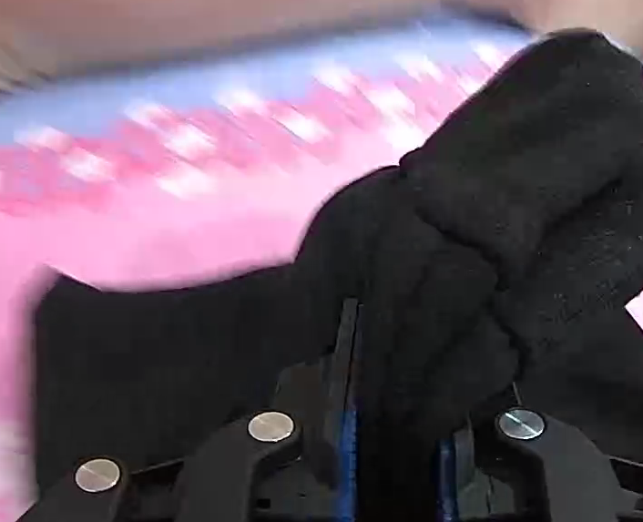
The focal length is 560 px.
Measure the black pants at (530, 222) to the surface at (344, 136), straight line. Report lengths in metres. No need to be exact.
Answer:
0.40 m
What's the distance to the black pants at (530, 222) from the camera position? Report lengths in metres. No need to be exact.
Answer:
0.09 m
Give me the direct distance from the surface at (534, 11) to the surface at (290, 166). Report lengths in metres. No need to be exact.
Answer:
0.40 m
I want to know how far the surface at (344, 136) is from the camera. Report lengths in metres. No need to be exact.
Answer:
0.48 m
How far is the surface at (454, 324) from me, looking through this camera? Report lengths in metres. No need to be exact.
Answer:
0.09 m
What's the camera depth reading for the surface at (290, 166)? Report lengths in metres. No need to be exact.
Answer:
0.44 m
